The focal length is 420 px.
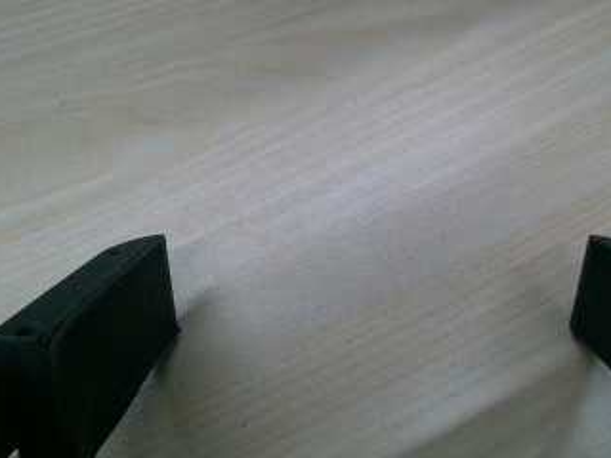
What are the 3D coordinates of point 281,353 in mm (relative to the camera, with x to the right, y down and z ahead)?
(-6, 30, 101)

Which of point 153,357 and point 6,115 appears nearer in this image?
point 153,357

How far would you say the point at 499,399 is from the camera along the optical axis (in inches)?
3.64

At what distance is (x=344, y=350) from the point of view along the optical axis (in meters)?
0.100

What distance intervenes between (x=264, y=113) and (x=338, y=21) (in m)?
0.048

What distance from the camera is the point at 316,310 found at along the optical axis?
10.5 cm

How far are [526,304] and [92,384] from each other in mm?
95

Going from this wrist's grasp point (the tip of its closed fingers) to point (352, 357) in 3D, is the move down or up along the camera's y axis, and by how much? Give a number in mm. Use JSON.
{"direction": "down", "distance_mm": 23}

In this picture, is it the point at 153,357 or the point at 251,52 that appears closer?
the point at 153,357

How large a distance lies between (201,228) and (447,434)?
81 mm

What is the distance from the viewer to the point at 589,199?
4.37 inches

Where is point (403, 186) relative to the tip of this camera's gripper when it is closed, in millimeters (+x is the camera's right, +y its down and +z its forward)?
(11, -20, 5)

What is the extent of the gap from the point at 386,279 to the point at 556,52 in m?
0.102

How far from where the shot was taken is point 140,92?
13.9cm

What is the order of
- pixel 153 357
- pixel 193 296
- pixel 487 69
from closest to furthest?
pixel 153 357
pixel 193 296
pixel 487 69

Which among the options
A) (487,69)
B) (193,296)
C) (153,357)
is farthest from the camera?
(487,69)

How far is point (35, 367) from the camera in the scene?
0.057 meters

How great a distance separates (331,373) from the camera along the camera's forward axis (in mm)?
98

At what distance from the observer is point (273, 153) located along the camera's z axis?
125 millimetres

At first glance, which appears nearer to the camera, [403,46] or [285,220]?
[285,220]

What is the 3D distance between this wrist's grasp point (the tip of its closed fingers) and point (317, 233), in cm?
1.5

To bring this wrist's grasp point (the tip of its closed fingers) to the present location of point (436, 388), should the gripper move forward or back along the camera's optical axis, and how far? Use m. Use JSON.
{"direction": "back", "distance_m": 0.018}

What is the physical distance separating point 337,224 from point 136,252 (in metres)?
0.054

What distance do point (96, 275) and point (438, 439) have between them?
7.8cm

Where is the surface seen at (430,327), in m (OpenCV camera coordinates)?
(0.031, 0.024, 0.100)

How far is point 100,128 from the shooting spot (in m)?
0.134

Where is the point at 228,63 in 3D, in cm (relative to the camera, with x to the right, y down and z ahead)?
(-2.6, -5.6, 14.2)
